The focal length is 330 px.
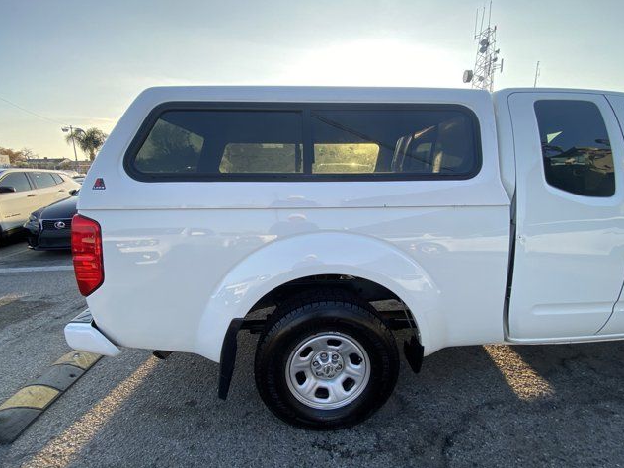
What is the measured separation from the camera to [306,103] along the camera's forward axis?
208 centimetres

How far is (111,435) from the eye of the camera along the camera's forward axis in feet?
6.99

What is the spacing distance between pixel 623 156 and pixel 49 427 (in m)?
4.22

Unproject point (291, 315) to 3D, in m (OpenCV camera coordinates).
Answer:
(-0.12, 0.50, 2.03)

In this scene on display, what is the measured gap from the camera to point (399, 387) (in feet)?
8.37

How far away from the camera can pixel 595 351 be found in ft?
9.79

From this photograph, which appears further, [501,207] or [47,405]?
[47,405]

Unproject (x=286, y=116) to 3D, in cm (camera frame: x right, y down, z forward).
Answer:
(-16, -75, 210)

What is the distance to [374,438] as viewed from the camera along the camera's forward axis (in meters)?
2.10

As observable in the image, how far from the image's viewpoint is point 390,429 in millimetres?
2162

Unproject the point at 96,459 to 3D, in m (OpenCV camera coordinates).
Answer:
(-1.28, 1.34, 1.96)

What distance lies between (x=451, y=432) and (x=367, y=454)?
1.89 ft

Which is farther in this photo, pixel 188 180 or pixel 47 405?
pixel 47 405

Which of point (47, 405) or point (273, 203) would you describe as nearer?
point (273, 203)

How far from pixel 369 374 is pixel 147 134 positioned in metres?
2.05

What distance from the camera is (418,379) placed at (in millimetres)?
2638

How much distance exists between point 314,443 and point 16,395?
229cm

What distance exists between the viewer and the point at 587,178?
2.17 metres

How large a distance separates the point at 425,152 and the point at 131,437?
2639 millimetres

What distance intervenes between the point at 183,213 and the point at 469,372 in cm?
252

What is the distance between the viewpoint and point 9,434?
213 cm
